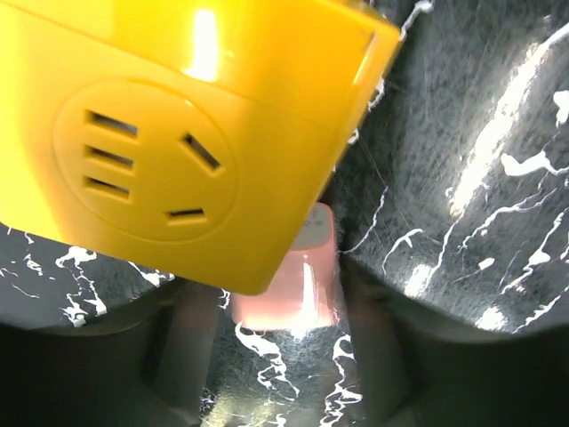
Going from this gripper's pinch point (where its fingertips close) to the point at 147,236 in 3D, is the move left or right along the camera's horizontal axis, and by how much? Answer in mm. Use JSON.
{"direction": "left", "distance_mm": 25}

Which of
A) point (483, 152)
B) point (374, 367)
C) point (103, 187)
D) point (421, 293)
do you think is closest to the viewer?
point (103, 187)

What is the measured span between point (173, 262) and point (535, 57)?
0.372ft

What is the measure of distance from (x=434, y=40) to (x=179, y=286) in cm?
10.1

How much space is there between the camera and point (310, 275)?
0.122 m

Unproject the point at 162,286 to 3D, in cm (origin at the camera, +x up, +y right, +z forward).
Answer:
(-2.0, -3.6, 10.0)

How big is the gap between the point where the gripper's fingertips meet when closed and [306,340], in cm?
6.3

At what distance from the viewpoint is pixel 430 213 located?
0.134 metres

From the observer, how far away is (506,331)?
17.6 centimetres

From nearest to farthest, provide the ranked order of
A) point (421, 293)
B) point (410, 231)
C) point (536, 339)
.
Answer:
1. point (536, 339)
2. point (410, 231)
3. point (421, 293)

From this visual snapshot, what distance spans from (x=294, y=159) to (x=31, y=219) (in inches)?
2.01

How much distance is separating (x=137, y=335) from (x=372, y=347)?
0.064 m

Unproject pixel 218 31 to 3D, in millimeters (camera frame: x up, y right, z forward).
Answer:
(24, -9, 45)

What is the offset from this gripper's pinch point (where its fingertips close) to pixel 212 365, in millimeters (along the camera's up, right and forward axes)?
(-70, -43, 59)

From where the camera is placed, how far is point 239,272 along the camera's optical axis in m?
0.072

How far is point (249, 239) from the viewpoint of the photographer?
0.067 meters

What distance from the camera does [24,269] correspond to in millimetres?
164

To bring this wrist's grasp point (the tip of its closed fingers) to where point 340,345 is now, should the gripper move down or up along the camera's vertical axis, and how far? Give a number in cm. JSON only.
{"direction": "down", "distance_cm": 5.2}

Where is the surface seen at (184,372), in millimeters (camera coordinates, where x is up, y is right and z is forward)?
(-42, -27, 93)

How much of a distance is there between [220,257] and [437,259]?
11.2 cm

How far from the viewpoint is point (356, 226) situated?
0.139 m

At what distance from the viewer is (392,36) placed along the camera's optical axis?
1.89 inches

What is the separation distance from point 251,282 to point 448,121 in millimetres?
84

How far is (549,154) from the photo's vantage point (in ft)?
0.383

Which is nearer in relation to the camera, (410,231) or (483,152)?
(483,152)

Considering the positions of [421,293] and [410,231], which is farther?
[421,293]
